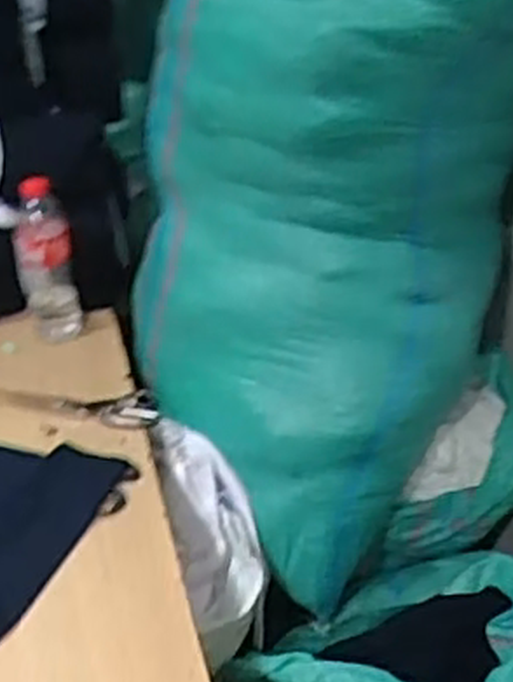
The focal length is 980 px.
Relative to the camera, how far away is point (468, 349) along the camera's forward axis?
4.122ft

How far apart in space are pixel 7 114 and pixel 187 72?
386 mm

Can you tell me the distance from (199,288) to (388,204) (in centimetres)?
26.3

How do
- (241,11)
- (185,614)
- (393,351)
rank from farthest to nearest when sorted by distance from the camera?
(393,351) → (241,11) → (185,614)

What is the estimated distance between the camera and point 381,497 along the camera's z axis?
4.046 ft

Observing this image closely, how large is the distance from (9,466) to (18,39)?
0.66 metres

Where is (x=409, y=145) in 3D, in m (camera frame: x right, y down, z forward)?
(0.167, -0.214, 1.115)

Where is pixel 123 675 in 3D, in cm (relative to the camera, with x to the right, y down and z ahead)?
(-11.6, 29.2, 83.1)

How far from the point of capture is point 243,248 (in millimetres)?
1218

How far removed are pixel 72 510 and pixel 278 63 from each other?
20.89 inches

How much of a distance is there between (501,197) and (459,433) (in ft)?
1.09

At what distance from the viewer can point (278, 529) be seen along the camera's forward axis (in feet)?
3.99

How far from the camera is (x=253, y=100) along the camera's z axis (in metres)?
1.12

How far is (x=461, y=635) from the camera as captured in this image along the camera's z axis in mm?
1257

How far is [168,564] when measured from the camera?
96.4cm

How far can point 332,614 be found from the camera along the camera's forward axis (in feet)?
4.17

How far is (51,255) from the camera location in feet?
4.26

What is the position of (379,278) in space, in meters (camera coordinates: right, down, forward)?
(0.145, -0.073, 1.184)

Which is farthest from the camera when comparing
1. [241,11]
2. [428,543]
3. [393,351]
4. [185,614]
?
[428,543]

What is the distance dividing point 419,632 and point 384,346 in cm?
38.0

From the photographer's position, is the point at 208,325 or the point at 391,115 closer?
the point at 391,115

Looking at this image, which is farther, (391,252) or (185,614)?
(391,252)

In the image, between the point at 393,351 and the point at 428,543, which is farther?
the point at 428,543
